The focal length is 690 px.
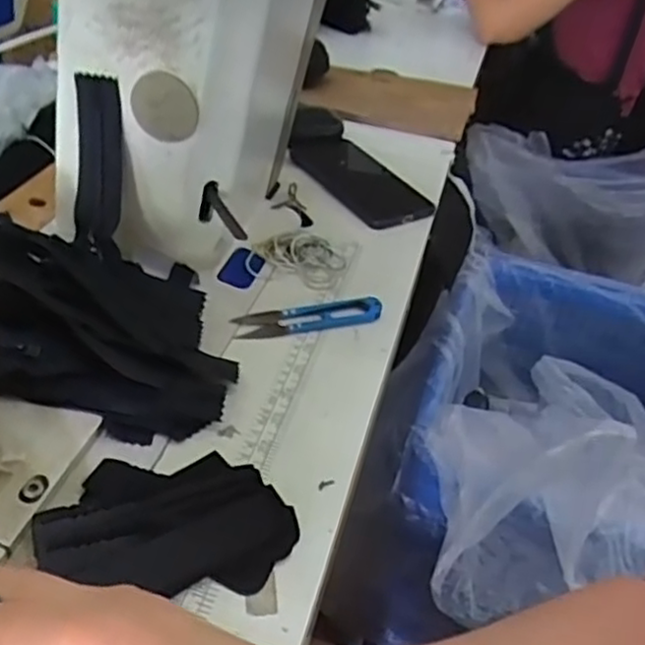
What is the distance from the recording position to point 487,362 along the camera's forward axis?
1.086 m

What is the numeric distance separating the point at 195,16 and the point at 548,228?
993 mm

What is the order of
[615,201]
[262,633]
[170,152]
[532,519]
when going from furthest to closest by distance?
[615,201], [532,519], [170,152], [262,633]

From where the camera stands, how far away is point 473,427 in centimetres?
66.4

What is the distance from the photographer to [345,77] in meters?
1.025

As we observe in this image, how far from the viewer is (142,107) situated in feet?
1.499

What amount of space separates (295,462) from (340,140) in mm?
500

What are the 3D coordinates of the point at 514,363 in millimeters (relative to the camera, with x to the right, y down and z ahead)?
(298, 64, 1074)

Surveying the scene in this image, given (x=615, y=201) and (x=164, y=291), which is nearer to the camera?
(x=164, y=291)

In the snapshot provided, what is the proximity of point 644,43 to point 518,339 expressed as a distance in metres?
0.713

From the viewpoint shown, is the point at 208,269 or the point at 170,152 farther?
the point at 208,269

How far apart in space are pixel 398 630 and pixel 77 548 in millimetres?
611

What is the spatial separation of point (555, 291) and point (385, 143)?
0.352 m

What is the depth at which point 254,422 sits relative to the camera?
44.4 cm

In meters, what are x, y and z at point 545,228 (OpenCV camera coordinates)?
(0.410, -0.173, 1.276)

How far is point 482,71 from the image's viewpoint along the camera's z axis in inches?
62.11

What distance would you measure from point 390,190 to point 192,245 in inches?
11.13

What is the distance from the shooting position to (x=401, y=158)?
0.844 metres

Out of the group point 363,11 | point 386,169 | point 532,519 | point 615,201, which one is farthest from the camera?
point 363,11

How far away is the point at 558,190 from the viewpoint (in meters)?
1.267

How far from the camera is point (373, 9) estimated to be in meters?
1.510

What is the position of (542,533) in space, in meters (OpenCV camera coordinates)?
(0.203, 0.195, 0.641)

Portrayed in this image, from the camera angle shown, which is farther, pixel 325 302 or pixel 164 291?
pixel 325 302
